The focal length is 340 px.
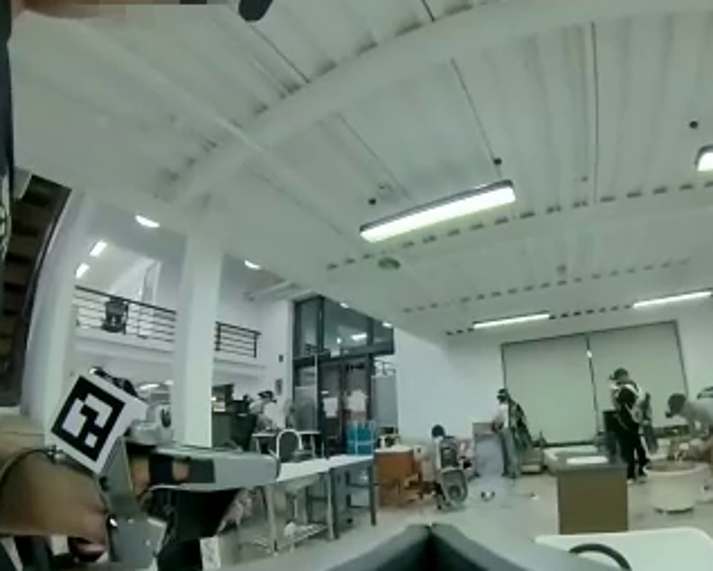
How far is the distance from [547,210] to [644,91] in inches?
51.95

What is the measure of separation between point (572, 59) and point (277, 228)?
251.2cm

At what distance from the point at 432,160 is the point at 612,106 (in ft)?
3.917

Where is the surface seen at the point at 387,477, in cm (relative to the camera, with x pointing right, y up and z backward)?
(33.0, -242.3, -384.2)

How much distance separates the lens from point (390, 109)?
1936 millimetres

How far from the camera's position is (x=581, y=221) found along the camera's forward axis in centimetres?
249.6

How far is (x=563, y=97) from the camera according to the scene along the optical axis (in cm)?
166.4

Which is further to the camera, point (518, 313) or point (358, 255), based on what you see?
point (518, 313)

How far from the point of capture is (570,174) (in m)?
2.225

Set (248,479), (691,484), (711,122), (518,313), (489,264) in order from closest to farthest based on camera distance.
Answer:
(248,479)
(711,122)
(691,484)
(489,264)
(518,313)

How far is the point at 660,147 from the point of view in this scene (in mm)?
1765

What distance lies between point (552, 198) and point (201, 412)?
312.7 centimetres

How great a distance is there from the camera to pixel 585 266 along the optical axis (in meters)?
3.538

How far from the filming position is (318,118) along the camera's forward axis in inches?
69.32

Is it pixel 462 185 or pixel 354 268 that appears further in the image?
pixel 354 268

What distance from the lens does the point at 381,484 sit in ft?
12.696

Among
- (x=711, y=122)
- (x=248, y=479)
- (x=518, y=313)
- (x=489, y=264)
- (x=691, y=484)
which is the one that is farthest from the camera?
(x=518, y=313)

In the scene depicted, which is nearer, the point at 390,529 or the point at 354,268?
the point at 390,529

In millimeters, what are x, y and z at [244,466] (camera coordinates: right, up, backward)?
(-99, -144, -255)

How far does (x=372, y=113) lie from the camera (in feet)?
6.459

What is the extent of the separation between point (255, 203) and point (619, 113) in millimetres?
2628

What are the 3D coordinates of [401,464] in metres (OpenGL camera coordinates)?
(0.500, -2.203, -3.784)

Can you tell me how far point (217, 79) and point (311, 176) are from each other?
0.930 meters
